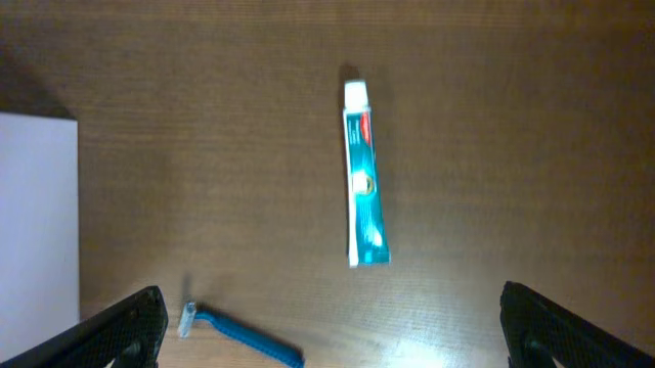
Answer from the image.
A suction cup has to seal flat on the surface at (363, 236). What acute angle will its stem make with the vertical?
12 degrees
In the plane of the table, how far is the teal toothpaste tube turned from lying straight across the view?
87 degrees
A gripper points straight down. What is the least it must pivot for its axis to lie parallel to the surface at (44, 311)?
2 degrees
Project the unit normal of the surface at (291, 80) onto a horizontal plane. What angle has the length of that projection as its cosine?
90 degrees
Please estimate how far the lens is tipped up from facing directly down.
6 degrees
